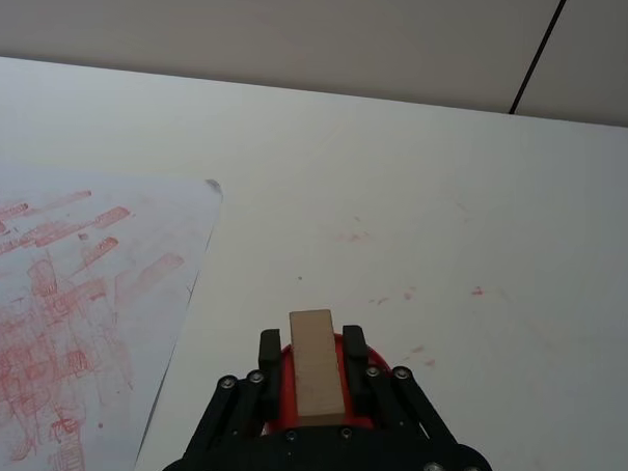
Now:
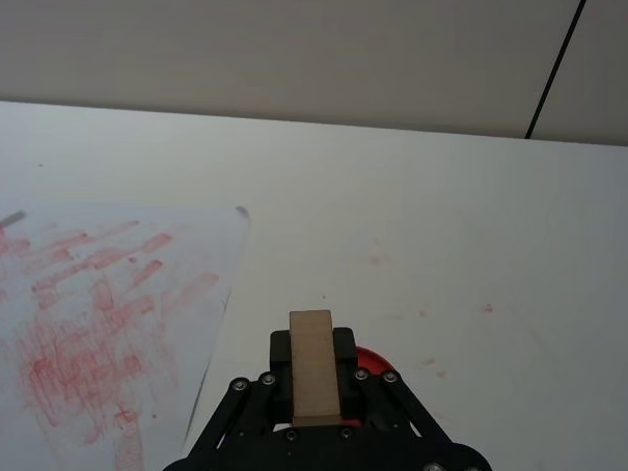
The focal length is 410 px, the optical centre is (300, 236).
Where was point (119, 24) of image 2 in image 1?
out of view
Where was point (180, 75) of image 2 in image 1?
[144, 27]
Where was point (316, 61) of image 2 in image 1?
[300, 19]
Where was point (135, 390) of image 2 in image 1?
[79, 393]
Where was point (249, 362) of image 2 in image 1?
[218, 360]
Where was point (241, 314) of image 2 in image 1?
[209, 303]
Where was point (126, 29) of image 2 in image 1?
out of view
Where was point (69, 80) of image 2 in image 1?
[12, 24]
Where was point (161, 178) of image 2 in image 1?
[120, 144]
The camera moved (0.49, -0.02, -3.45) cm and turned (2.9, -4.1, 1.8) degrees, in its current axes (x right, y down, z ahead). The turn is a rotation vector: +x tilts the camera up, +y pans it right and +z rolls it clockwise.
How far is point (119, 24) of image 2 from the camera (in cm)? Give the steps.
In image 1: out of view, so can't triangulate
Estimated depth ≈ 39.2 cm
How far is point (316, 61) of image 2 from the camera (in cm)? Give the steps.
In image 1: (300, 19)
Lens distortion: small
Without the rotation = (300, 19) rotated by (-2.9, 4.1, -1.8) degrees = (323, 44)
Shift in y = 44 − 61 = -17 px
Pixels from centre = 44 − 236 = -192 px
Depth = (focal length × move down − pixels from centre × move ahead) / shift = (410 × (-0.02) − (-192) × (-3.45)) / (-17) = (-8.2 − 662.4) / (-17) = -670.6 / (-17) = 39.4 cm
